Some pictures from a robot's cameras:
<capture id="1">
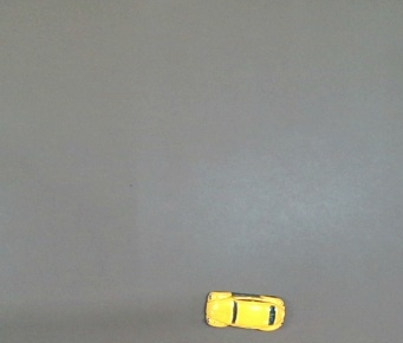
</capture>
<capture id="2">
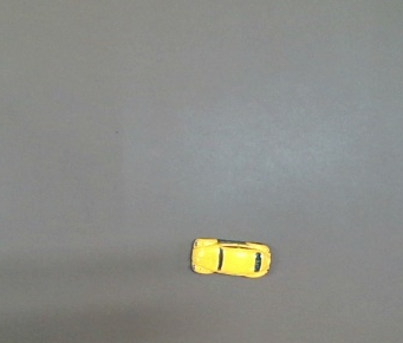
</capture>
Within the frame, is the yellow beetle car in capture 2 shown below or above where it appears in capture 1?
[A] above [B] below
[A] above
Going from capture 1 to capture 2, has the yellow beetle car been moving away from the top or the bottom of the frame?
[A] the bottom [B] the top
[A] the bottom
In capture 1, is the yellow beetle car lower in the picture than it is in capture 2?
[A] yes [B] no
[A] yes
